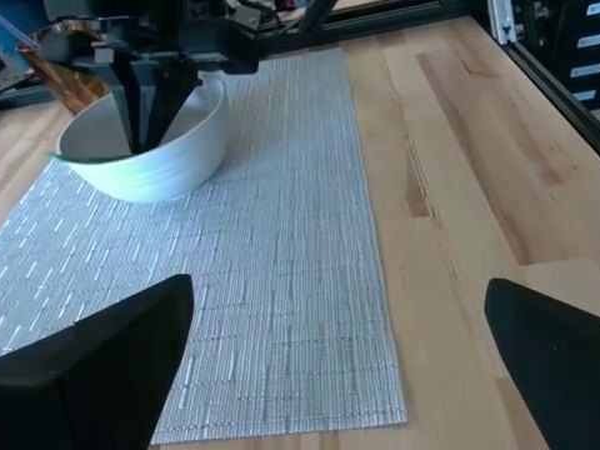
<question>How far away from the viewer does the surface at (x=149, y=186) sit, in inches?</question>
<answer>I'd say 13.4 in.</answer>
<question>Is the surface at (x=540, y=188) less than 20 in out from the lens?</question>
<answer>Yep.</answer>
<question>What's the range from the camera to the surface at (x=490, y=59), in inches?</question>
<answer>Looks like 18.3 in.</answer>
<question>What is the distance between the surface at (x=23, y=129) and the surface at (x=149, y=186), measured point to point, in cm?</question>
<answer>Close to 41.4 cm.</answer>
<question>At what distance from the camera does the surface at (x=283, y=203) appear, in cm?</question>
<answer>35.8 cm from the camera.</answer>
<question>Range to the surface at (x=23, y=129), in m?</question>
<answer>0.614 m.</answer>
